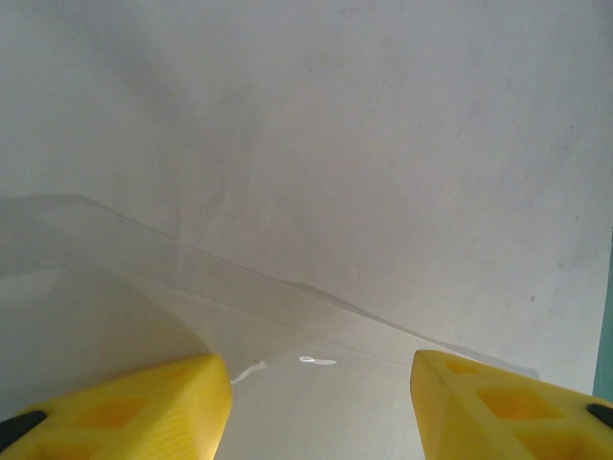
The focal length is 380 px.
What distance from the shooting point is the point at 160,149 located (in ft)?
0.244

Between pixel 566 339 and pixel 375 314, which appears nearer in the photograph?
pixel 375 314

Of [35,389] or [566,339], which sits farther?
[566,339]

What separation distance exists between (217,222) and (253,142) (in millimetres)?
19

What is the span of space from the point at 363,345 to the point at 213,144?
6.7 centimetres

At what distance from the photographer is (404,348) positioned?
113 mm

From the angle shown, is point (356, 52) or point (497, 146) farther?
point (497, 146)

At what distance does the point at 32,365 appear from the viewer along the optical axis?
71 mm

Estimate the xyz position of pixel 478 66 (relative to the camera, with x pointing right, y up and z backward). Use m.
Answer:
(0.049, 0.047, -0.108)

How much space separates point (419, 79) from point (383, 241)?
44mm

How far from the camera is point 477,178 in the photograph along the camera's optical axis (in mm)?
115

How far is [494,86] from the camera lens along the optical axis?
112 millimetres

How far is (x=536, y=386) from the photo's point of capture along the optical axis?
7.0 centimetres

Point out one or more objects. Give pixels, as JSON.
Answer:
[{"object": "clear glossy film", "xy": [239, 287]}]

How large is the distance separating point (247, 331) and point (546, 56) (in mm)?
125

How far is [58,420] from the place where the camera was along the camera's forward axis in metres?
0.061

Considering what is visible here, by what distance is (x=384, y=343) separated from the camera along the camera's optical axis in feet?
0.358

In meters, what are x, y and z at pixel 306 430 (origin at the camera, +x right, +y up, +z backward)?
(0.000, -0.055, -0.102)
